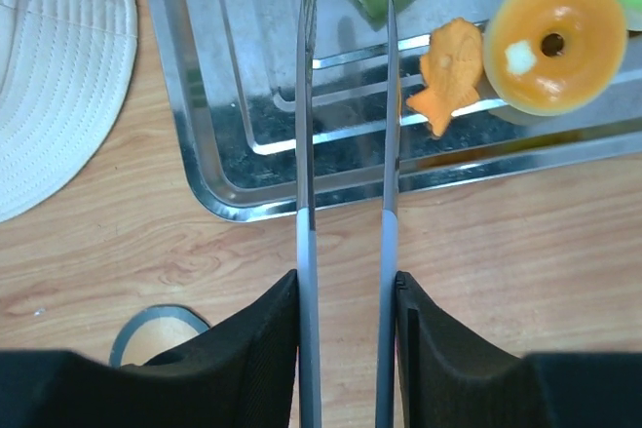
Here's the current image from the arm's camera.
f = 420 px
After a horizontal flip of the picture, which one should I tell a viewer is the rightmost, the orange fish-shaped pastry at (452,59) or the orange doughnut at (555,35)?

The orange fish-shaped pastry

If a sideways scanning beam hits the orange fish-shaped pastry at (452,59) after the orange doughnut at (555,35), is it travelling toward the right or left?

Left

